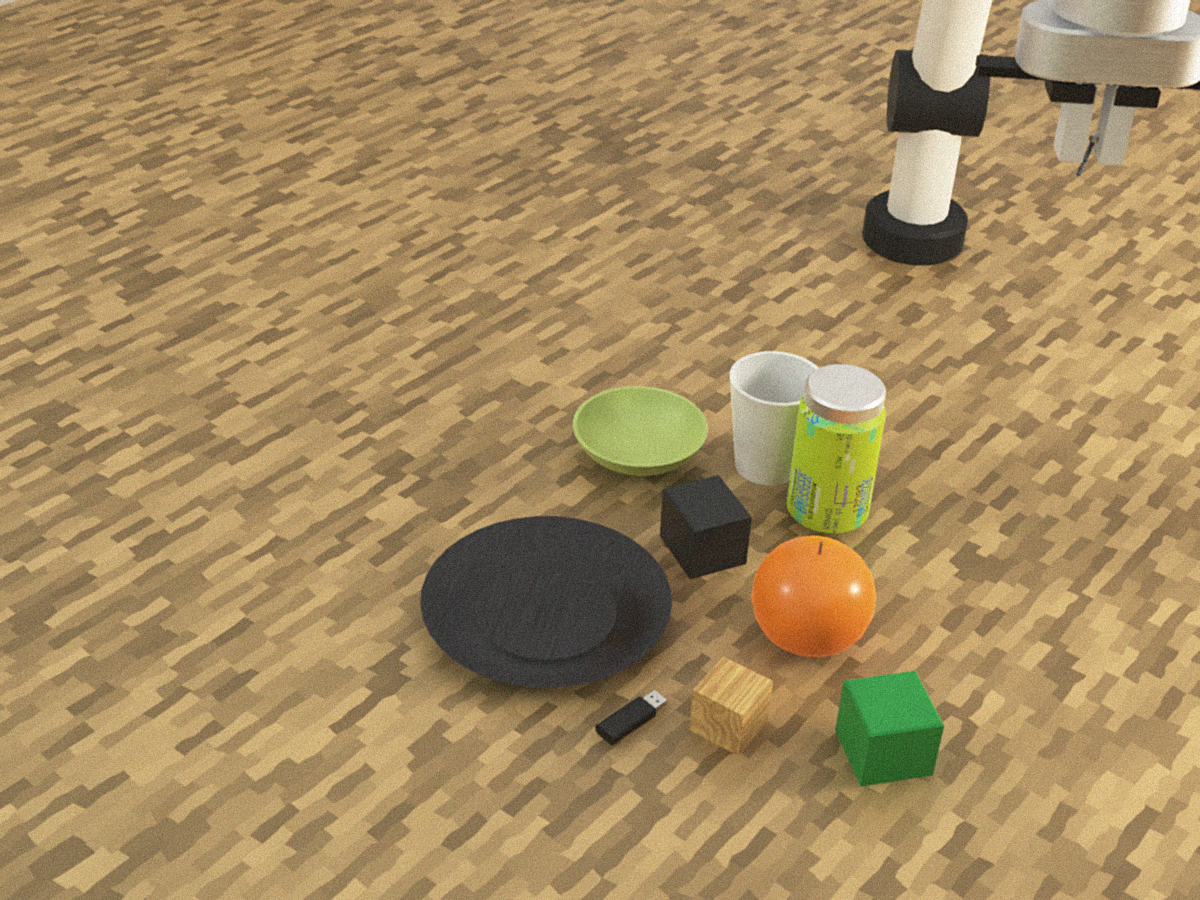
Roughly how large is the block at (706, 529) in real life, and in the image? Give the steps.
Real size ≈ 6.7 cm
Endpoints: (694, 481), (717, 571)
Size in pixels = √((717 - 694)² + (571 - 481)²) = 93 px
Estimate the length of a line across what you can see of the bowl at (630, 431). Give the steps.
Real size ≈ 10.4 cm
Endpoints: (574, 431), (707, 431)
Size in pixels = 707 - 574 = 133 px
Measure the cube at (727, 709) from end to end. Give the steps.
Real size ≈ 5.1 cm
Endpoints: (712, 741), (748, 669)
Size in pixels = √((748 - 712)² + (741 - 669)²) = 80 px
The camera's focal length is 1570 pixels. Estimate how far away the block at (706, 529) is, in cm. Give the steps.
Depth = focal length · real size / size in pixels = 1570 · 6.7 / 93 = 113.1 cm
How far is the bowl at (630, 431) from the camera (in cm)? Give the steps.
Depth = focal length · real size / size in pixels = 1570 · 10.4 / 133 = 122.8 cm
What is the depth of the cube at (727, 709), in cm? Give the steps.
Depth = focal length · real size / size in pixels = 1570 · 5.1 / 80 = 100.1 cm
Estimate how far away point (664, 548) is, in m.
1.148
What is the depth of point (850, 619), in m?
1.022
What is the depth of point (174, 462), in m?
1.213
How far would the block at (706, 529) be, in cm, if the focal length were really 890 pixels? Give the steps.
Depth = focal length · real size / size in pixels = 890 · 6.7 / 93 = 64.1 cm
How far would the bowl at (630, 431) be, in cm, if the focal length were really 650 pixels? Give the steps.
Depth = focal length · real size / size in pixels = 650 · 10.4 / 133 = 50.8 cm
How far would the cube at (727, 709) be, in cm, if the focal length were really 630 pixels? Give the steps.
Depth = focal length · real size / size in pixels = 630 · 5.1 / 80 = 40.2 cm
